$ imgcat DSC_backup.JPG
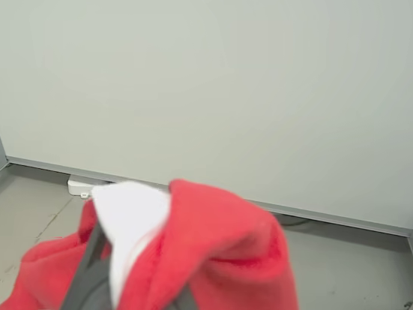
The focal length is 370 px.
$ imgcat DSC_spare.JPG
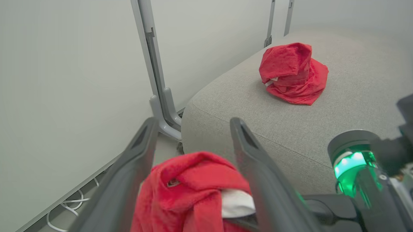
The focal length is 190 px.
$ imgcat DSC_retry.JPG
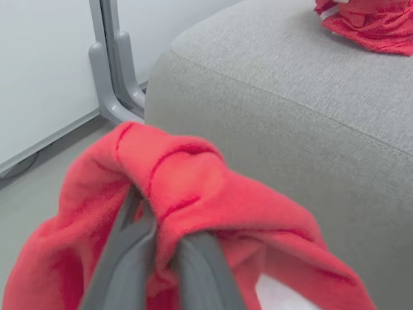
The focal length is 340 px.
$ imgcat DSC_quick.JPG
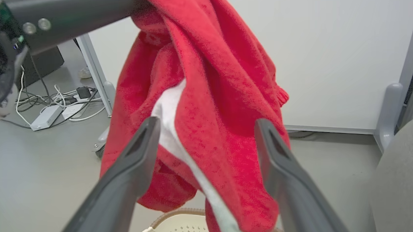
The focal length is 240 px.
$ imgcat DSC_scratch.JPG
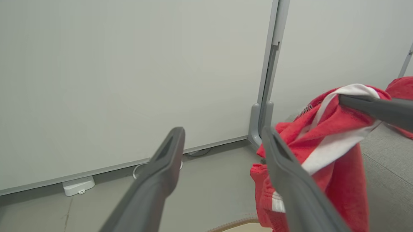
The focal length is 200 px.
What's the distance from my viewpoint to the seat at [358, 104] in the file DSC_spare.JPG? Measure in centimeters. 45.7 cm
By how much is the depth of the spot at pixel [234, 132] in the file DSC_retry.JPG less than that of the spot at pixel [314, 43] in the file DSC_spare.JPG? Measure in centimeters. 37.7 cm
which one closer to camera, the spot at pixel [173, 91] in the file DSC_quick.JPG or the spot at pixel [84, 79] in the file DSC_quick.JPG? The spot at pixel [173, 91] in the file DSC_quick.JPG
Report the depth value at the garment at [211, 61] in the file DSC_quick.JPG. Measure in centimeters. 11.0 cm
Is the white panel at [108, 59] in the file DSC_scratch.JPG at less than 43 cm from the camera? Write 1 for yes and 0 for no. 0
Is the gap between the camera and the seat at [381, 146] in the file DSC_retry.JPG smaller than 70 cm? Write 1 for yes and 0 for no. 1
